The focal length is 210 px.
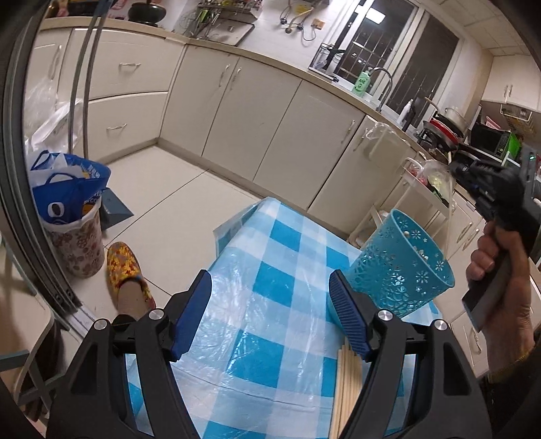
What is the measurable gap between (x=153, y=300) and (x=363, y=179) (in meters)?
1.115

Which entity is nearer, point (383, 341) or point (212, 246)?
point (383, 341)

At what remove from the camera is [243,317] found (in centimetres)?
21.7

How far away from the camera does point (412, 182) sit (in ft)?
2.578

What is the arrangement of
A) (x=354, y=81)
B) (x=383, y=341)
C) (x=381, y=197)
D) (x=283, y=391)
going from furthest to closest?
(x=354, y=81) → (x=381, y=197) → (x=283, y=391) → (x=383, y=341)

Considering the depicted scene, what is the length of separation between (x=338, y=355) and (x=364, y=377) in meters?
0.056

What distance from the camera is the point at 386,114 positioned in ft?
4.353

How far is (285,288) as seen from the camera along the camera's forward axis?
27.7 cm

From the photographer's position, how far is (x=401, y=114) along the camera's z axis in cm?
122.4

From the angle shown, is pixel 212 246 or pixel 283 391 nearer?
pixel 283 391

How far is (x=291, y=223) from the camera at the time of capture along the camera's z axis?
0.403 metres

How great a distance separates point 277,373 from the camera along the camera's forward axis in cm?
17.7

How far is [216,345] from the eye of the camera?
6.95 inches

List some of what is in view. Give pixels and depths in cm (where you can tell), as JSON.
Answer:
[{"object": "floral bin", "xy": [79, 248]}, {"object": "slipper", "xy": [127, 274], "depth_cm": 46.8}, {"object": "blue-and-white checked tablecloth", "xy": [271, 324], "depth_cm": 22.4}, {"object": "turquoise cut-out utensil cup", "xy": [404, 267], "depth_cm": 18.1}]

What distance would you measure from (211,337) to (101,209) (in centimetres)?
67.5

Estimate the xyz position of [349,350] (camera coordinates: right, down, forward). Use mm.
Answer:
(112, 180, 233)

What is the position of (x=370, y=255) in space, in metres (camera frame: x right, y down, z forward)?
(0.124, 0.043, 0.231)

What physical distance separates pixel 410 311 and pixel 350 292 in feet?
0.619
